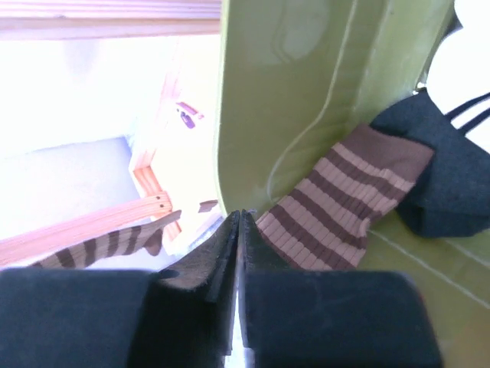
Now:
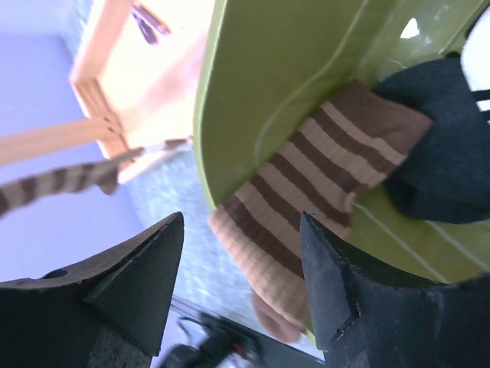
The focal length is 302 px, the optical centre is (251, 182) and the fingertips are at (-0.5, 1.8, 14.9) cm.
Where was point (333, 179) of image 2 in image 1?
[347, 207]
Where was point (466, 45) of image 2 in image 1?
[427, 78]
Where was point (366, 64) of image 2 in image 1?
[357, 111]
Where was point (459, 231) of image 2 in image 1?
[476, 245]
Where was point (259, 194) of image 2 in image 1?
[277, 221]
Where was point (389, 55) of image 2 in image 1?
[375, 101]
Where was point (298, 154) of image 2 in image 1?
[314, 188]
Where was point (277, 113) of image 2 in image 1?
[282, 158]
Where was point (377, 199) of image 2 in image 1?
[393, 226]
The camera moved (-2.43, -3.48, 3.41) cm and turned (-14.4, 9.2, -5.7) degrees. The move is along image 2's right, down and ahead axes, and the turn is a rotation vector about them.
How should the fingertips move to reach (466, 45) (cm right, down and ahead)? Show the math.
Match in image 1: (427, 78)
Lens distortion: small
Corrected for the turn = (427, 78) rotated by (14.4, -9.2, 5.7) degrees = (396, 14)
Parallax in x = 396 − 466 = -70 px
Pixels from centre = 396 − 251 = 145 px
Depth = (focal length × move right − pixels from centre × move ahead) / parallax = (302 × (-2.43) − 145 × 3.41) / (-70) = (-733.86 − 494.45) / (-70) = -1228.31 / (-70) = 17.5 cm
Right of the camera ≈ 12.7 cm
Down from the camera ≈ -8.1 cm
Offset = (right, down, depth) − fingertips = (12.7, -8.1, 17.5) − (-0.5, 1.8, 14.9) = (13.2, -9.9, 2.6) cm
Between the fingers? no
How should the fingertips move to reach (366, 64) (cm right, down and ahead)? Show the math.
Match in image 1: (357, 111)
Lens distortion: small
Corrected for the turn = (357, 111) rotated by (14.4, -9.2, 5.7) degrees = (322, 39)
Parallax in x = 322 − 366 = -44 px
Pixels from centre = 322 − 251 = 71 px
Depth = (focal length × move right − pixels from centre × move ahead) / parallax = (302 × (-2.43) − 71 × 3.41) / (-44) = (-733.86 − 242.11) / (-44) = -975.97 / (-44) = 22.2 cm
Right of the camera = (x − centre x) × depth / focal length = (366 − 251) × 22.2 / 302 = 8.5 cm
Down from the camera = (y − centre y) × depth / focal length = (64 − 182) × 22.2 / 302 = -8.7 cm
Offset = (right, down, depth) − fingertips = (8.5, -8.7, 22.2) − (-0.5, 1.8, 14.9) = (9.0, -10.5, 7.3) cm
Between the fingers? no
